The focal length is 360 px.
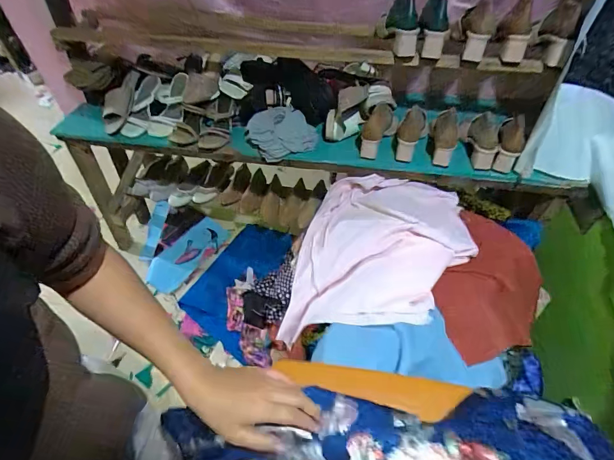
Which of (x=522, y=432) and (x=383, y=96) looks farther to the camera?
(x=383, y=96)

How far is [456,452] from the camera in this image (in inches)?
15.05

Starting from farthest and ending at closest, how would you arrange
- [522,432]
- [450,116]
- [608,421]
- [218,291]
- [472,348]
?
[218,291] → [450,116] → [608,421] → [472,348] → [522,432]

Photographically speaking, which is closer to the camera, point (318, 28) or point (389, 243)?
point (389, 243)

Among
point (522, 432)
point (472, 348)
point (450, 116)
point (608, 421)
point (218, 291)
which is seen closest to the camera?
point (522, 432)

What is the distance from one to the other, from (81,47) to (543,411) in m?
1.402

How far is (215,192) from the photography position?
1.399 m

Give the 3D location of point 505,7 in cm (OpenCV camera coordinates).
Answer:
(49.9, -55.9, 90.0)

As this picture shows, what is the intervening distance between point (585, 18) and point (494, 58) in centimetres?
17.5

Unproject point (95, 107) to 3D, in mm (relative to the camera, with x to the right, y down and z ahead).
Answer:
(-658, -379, 1116)

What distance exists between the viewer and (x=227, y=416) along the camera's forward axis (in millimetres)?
378

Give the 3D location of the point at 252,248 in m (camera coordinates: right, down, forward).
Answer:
(-0.235, 0.078, 1.543)

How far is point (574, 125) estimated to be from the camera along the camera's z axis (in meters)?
0.878

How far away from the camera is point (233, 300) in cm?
133.3

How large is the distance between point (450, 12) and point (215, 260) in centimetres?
120.3

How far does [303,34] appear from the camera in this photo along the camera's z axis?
1099 mm

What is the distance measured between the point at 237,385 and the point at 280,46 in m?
0.913

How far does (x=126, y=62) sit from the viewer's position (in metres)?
1.227

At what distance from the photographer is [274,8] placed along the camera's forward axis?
1185mm

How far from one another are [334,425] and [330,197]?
0.763 m

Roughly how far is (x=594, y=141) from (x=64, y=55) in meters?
1.459

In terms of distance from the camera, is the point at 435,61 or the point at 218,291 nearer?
the point at 435,61

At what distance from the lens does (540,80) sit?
3.903ft
